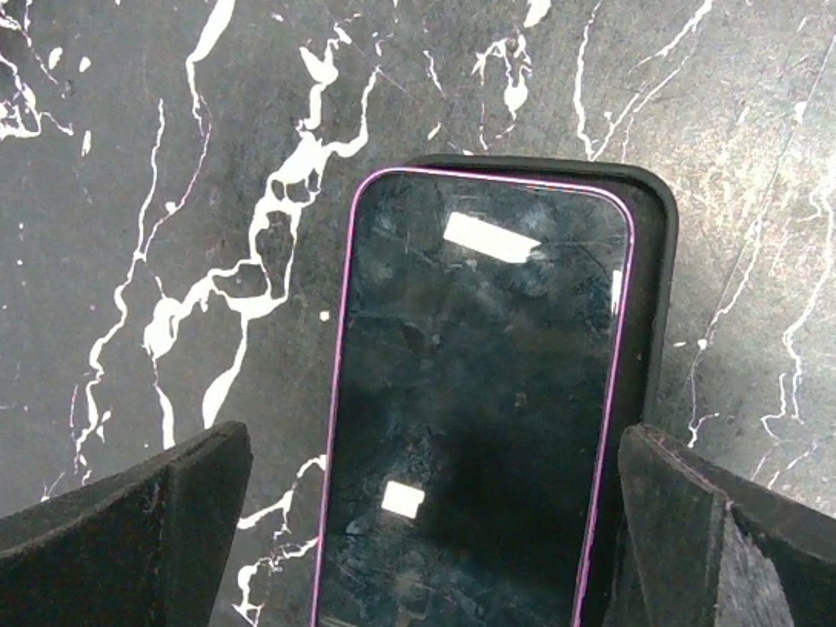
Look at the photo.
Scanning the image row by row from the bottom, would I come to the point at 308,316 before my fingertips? No.
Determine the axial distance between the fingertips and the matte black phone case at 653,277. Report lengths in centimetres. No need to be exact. The matte black phone case at 653,277: 4 centimetres.
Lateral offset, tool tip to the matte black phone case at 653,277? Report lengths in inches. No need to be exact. Close to 2 inches to the right.
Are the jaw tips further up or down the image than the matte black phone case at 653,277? In the image, the jaw tips appear further down.
